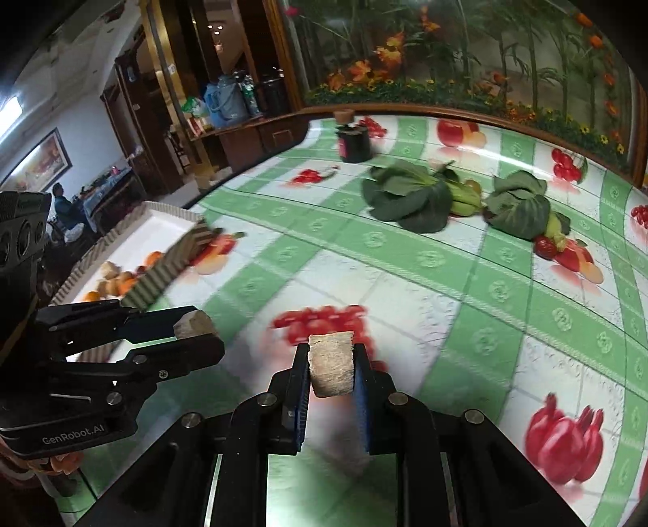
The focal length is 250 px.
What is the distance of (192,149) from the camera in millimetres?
1759

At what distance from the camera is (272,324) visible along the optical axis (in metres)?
0.192

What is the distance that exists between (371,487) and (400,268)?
0.166 metres

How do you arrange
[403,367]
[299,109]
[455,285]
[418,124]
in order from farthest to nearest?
[299,109]
[418,124]
[455,285]
[403,367]

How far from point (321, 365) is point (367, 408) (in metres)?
0.032

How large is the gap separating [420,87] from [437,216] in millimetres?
1044

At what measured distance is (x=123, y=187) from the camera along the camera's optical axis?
2.477 metres

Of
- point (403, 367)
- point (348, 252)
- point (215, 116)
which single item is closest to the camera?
point (403, 367)

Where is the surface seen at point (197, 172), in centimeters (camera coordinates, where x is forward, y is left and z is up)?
(197.5, 121.9, 110.0)

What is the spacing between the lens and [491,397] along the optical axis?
12.1 cm

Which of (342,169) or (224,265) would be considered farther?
(342,169)

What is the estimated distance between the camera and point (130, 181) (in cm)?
255.4

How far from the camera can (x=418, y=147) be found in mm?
370

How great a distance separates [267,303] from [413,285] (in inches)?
4.75

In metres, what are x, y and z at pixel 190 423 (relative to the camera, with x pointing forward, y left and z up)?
(0.063, 0.044, -0.044)

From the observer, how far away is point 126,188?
2.588 meters

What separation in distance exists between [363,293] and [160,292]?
230mm

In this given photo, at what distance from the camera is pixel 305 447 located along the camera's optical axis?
12.7 cm

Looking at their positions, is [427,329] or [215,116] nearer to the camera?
[427,329]

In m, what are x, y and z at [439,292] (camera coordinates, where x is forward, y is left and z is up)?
(0.182, -0.089, -0.003)

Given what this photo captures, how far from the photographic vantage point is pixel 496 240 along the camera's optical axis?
8.19 inches

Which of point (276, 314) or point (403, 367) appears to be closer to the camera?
point (403, 367)

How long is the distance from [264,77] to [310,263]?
151.8 centimetres
